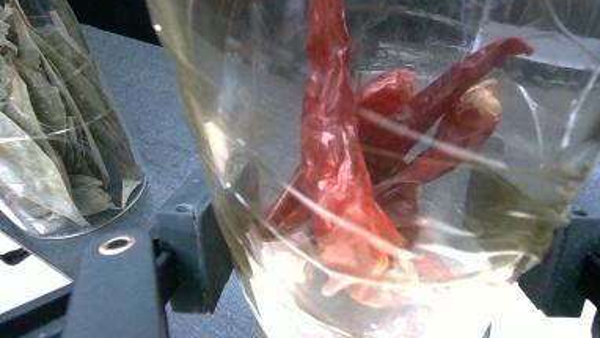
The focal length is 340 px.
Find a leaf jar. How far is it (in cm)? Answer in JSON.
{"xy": [73, 178], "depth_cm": 16.1}
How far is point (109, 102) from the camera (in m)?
0.17
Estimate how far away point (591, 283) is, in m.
0.07
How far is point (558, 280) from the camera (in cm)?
7.1
